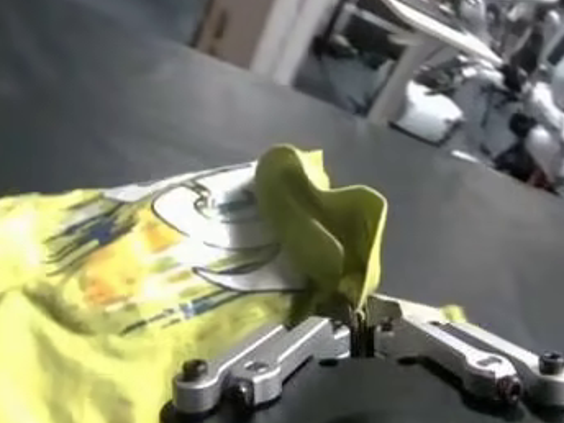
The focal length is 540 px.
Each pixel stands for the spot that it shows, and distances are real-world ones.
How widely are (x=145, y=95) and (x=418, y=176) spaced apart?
29.9 cm

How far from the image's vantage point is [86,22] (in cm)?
51.8

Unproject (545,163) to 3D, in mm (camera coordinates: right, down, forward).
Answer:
(1017, -186, 1990)

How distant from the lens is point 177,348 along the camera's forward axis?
0.858 feet

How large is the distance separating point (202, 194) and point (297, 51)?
98.9cm

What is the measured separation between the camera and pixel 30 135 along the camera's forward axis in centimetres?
36.2

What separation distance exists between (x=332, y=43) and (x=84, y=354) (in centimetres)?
366.4

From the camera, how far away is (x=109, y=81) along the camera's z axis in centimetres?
45.7

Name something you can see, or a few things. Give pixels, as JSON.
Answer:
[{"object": "shirt", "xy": [318, 231]}]

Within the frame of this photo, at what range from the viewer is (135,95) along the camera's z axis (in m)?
0.46

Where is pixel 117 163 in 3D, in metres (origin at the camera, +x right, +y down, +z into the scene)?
(-0.111, -0.033, 0.378)

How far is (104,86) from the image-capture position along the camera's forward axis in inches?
17.58

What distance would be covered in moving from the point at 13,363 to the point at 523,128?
2.17 metres

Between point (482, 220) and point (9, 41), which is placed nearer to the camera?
point (9, 41)

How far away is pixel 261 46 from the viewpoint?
1.20m

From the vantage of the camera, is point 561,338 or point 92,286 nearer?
point 92,286

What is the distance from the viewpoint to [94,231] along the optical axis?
0.920 ft

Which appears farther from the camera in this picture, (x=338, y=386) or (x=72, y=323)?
(x=72, y=323)
